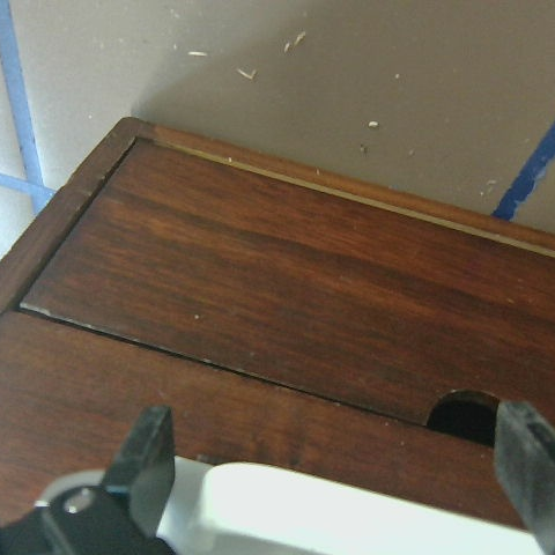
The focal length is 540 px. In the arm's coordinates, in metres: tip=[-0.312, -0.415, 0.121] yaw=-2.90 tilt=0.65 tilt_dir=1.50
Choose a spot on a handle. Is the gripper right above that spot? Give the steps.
Handle: at (356, 522)
Where the gripper would land: (387, 159)
Gap right in the image ≈ 0.011 m, after correcting for the viewing angle (in raw pixels, the point is left of the landing spot)
Gap up in the image ≈ -0.030 m
Image right, in the arm's axes = (cos(yaw), sin(yaw)) = (cos(-2.90), sin(-2.90)) = (-0.971, -0.239)
Image up, in the arm's axes = (-sin(yaw), cos(yaw)) = (0.239, -0.971)
Move = gap right × image right + gap up × image up = 0.011 × (-0.971, -0.239) + (-0.030) × (0.239, -0.971) = (-0.018, 0.027) m
New position = tip + move = (-0.312, -0.415) + (-0.018, 0.027) = (-0.330, -0.388) m
Distance to move = √((-0.018)² + 0.027²) = 0.032 m
Lined up (within 0.02 m)? 0.032 ≥ 0.02, so no
